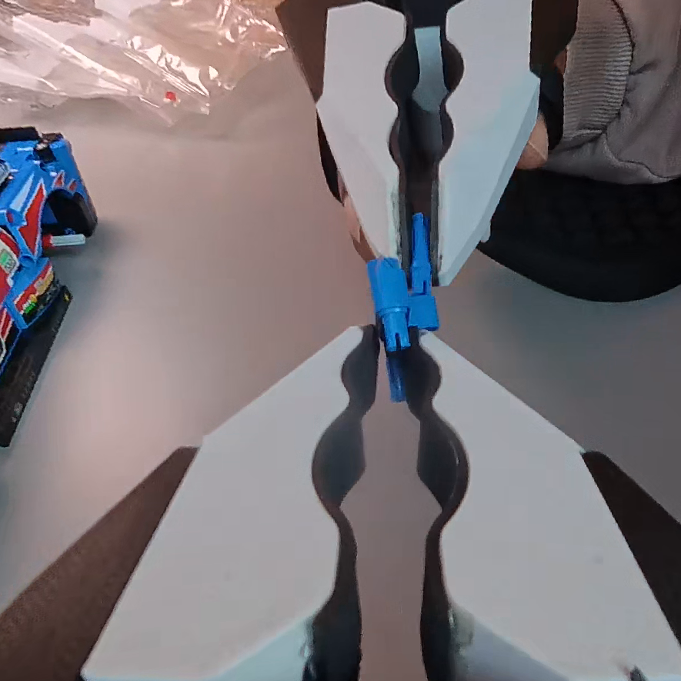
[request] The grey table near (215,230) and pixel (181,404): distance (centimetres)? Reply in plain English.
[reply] Estimated: 13.4 centimeters.
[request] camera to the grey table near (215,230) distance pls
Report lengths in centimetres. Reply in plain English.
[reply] That's 36.3 centimeters.
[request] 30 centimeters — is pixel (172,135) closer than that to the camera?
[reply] no
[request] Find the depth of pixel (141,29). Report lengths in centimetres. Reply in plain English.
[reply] About 48.7 centimeters.
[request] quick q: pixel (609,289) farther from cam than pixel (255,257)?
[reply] no
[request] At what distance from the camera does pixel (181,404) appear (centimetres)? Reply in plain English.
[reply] I'd say 26.2 centimeters.
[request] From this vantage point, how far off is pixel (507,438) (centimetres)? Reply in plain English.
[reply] 9.5 centimeters, roughly.
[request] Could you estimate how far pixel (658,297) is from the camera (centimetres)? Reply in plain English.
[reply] Looks like 28.1 centimeters.
